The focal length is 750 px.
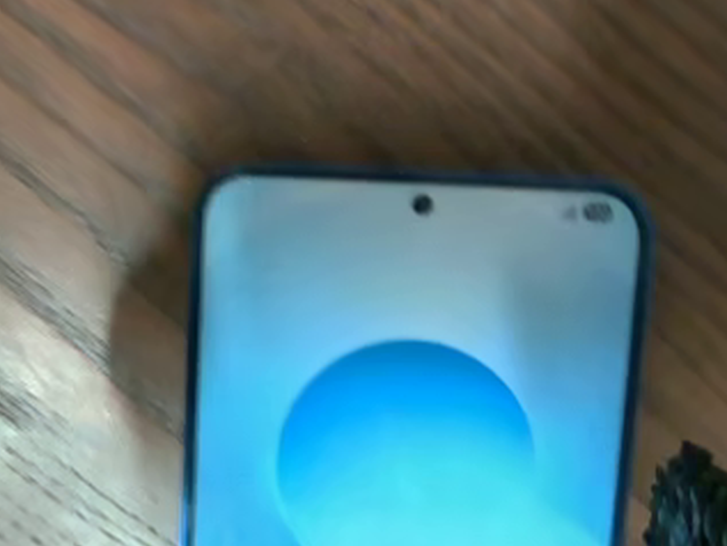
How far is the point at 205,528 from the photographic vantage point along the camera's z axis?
13.0 cm

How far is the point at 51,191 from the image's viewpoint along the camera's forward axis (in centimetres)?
12.8

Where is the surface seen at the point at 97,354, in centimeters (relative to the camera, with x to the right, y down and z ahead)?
(-4.8, 1.5, 13.2)

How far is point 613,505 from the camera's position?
0.443 feet

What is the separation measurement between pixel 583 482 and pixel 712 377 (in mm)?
31

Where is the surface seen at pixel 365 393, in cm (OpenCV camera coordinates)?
(0.0, 2.0, 12.9)

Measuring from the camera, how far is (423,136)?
132 millimetres

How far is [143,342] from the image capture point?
13.3 centimetres

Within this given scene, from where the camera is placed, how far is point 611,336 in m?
0.132

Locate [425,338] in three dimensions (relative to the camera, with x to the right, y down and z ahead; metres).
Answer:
(0.010, 0.011, 0.129)

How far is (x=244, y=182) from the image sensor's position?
12.3 cm

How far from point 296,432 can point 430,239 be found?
0.131 feet

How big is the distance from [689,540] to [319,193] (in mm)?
72

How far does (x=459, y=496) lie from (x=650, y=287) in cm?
4.9

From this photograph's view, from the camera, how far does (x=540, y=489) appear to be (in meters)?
0.134

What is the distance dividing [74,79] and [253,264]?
46 mm

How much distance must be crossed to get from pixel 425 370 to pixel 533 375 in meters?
0.019

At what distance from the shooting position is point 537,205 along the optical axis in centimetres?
12.7
